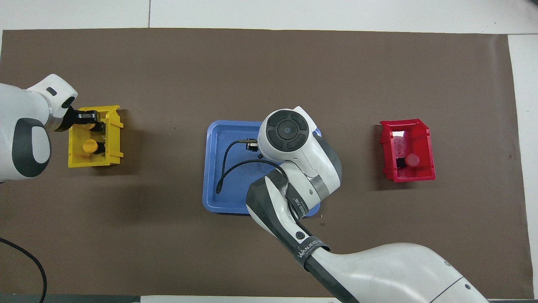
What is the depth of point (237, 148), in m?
0.857
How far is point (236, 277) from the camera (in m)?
0.814
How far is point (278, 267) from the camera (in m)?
0.817
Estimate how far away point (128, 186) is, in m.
0.843
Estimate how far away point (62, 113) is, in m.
0.622
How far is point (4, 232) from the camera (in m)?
0.835
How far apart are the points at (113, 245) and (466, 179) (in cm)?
104.1
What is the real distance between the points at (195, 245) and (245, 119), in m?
0.394
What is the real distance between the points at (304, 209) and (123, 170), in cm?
60.6
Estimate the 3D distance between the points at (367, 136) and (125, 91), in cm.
74.5
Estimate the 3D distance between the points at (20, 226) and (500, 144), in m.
1.433
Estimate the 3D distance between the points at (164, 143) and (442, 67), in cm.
87.9
